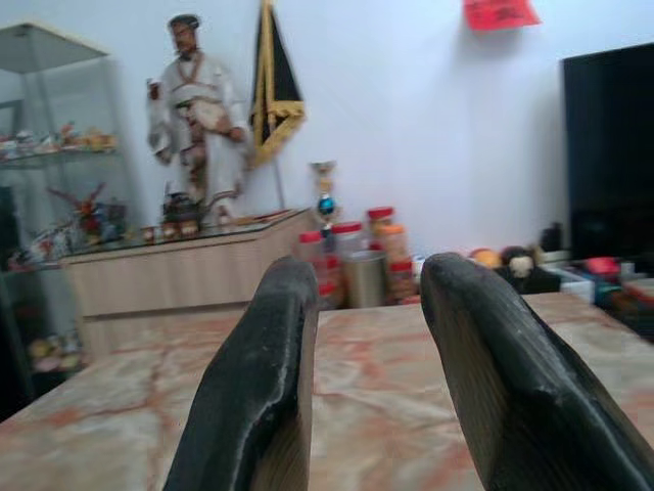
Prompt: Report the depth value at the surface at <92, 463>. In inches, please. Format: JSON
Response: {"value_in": 17.6}

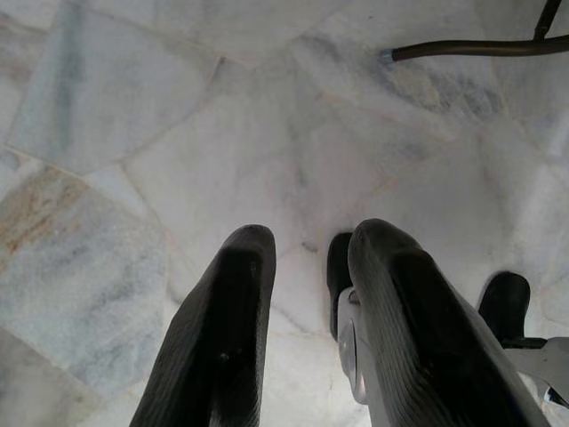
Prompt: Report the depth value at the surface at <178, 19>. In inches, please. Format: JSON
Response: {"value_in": 27.7}

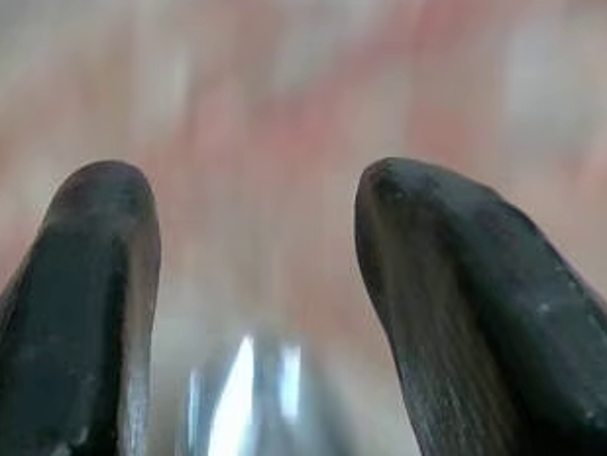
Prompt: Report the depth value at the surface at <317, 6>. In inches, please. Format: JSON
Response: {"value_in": 14.9}

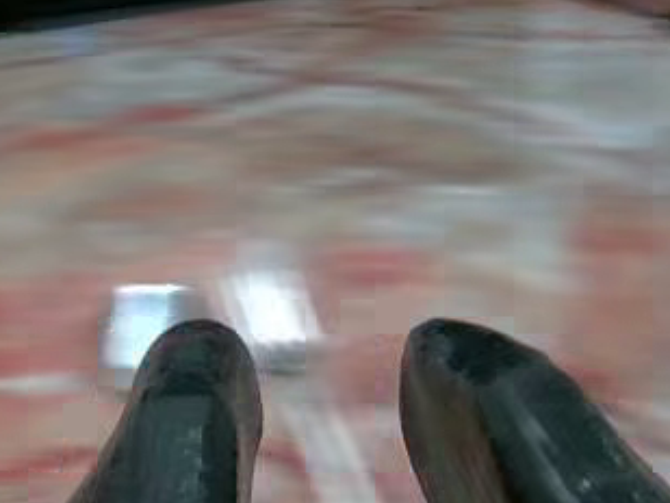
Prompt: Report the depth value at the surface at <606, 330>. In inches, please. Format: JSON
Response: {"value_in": 13.5}

